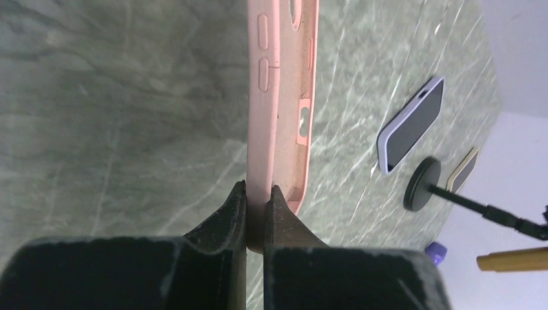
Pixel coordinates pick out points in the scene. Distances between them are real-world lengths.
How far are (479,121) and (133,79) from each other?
0.762 m

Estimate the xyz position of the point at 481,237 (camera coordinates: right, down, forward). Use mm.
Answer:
(591, 231, 785)

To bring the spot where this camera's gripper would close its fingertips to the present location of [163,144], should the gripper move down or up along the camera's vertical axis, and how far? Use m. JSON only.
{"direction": "up", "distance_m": 0.025}

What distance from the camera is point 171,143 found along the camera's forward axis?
17.6 cm

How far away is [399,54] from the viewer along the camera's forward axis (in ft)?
1.031

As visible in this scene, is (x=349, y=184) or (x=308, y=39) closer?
(x=308, y=39)

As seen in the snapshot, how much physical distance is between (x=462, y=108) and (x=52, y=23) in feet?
2.039

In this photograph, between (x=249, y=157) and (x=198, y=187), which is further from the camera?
(x=198, y=187)

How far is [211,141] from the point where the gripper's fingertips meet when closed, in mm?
65

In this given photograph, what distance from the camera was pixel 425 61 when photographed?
36.3 cm

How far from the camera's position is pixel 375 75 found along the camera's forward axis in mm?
298

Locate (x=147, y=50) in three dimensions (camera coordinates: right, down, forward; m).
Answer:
(-0.067, -0.057, 0.148)

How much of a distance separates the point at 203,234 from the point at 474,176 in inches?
37.99

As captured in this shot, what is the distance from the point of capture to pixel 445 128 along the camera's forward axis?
514 mm

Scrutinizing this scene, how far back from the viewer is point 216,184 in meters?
0.211

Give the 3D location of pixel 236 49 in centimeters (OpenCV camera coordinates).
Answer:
(-2.4, -7.0, 18.2)

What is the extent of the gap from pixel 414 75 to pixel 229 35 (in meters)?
0.279

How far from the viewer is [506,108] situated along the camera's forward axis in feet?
2.557

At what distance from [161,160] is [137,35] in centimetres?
7.3

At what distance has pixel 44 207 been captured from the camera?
143 millimetres

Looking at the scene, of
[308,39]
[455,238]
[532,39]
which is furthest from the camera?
[455,238]

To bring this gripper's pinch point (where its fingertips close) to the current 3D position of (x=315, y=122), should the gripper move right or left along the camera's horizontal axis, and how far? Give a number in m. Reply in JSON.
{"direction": "right", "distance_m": 0.045}

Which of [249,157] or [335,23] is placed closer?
[249,157]

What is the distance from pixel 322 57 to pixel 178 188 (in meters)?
0.158

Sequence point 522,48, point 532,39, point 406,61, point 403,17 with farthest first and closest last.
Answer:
1. point 522,48
2. point 532,39
3. point 406,61
4. point 403,17

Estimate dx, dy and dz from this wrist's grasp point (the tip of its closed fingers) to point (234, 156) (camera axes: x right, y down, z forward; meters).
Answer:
(-0.024, -0.018, 0.063)

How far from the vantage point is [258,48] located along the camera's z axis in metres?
0.097
